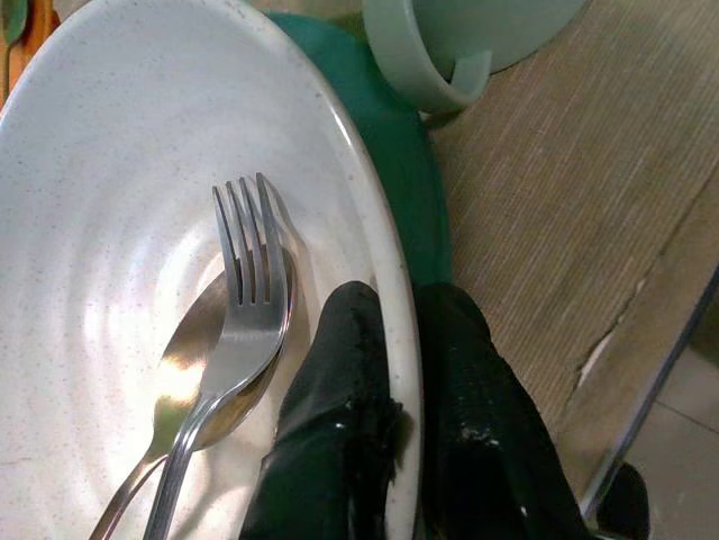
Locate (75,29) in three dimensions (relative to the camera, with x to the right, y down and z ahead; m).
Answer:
(-0.070, -0.058, 0.112)

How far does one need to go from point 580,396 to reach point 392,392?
0.263ft

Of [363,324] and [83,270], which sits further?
[83,270]

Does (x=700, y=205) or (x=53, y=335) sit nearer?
(x=700, y=205)

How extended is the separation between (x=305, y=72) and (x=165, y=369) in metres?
0.108

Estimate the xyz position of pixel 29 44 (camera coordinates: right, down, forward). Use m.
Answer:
(-0.217, -0.145, 0.299)

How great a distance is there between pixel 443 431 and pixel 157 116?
11.9 cm

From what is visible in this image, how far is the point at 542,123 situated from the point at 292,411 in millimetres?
117

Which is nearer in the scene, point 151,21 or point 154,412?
point 151,21

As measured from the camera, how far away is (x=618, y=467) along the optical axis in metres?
0.116

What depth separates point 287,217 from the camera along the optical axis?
0.424ft

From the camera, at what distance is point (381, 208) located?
66 mm

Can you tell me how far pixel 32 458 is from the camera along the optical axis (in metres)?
0.144

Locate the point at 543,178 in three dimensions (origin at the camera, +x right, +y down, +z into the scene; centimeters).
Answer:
(5.5, -2.6, 13.5)

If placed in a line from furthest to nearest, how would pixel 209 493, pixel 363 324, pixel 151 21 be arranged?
pixel 209 493 → pixel 151 21 → pixel 363 324

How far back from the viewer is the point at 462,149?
0.147 m

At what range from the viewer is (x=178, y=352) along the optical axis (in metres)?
0.142

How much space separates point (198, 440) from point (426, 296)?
0.085 meters

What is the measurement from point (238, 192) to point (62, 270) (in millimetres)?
70

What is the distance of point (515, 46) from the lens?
136 millimetres

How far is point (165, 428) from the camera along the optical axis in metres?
0.138

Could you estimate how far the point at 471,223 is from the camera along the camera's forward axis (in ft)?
0.464

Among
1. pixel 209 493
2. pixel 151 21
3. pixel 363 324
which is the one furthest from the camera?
pixel 209 493
